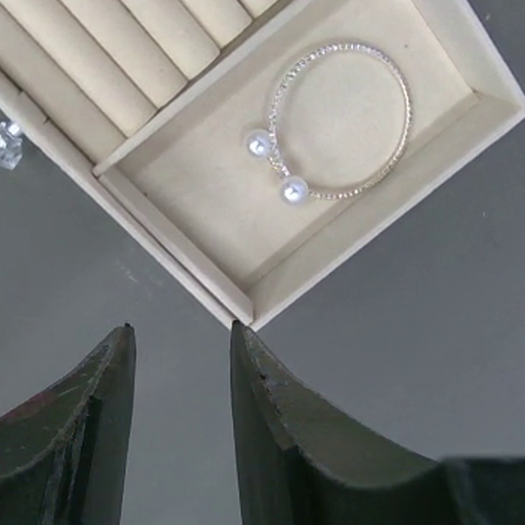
> Along the direction of approach, how far does the beige jewelry tray at (183, 186) lie ahead of the tips?
0.087 metres
